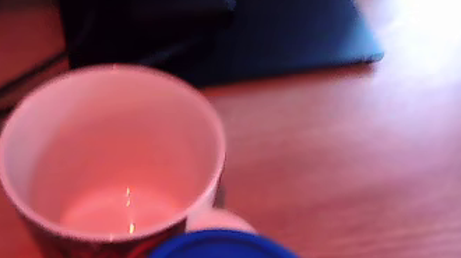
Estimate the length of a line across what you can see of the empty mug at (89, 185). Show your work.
Actual size ≈ 8.4 cm
Endpoints: (38, 241), (183, 82)
Size in the image = √((183 − 38)² + (241 − 82)²) = 215 px
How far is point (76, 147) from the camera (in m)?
0.271
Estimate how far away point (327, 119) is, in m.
0.346
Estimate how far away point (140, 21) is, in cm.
34.2
